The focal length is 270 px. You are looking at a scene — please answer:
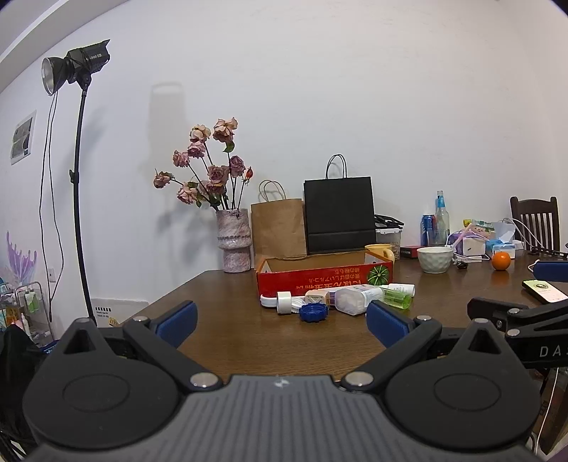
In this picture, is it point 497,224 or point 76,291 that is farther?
point 76,291

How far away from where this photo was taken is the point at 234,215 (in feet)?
3.184

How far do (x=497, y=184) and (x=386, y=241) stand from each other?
0.737m

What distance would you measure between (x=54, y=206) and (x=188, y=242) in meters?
0.994

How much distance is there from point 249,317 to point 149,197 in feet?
2.898

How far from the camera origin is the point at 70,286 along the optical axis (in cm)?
119.2

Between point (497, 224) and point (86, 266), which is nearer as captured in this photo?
point (497, 224)

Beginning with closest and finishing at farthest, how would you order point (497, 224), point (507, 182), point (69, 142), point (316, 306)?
point (316, 306), point (497, 224), point (507, 182), point (69, 142)

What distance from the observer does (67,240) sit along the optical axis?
1.170 metres

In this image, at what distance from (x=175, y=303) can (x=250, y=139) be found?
0.739 m

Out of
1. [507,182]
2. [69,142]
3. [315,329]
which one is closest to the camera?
[315,329]

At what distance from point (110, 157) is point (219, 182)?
74.5cm

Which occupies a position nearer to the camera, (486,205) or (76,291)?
(486,205)

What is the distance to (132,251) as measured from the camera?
1145 millimetres

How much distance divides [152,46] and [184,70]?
0.329m

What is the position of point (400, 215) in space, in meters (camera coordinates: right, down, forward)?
(0.502, -0.092, 1.046)

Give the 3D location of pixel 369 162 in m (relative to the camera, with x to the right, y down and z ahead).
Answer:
(0.362, -0.309, 1.036)

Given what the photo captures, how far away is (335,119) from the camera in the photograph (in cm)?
103.1

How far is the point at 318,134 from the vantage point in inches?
41.03

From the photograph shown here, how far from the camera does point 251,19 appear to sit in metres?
1.011

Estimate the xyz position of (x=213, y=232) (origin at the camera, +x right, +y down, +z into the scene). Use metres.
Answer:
(-0.293, -0.020, 1.110)

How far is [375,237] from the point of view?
944 mm

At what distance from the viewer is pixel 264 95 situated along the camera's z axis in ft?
3.423
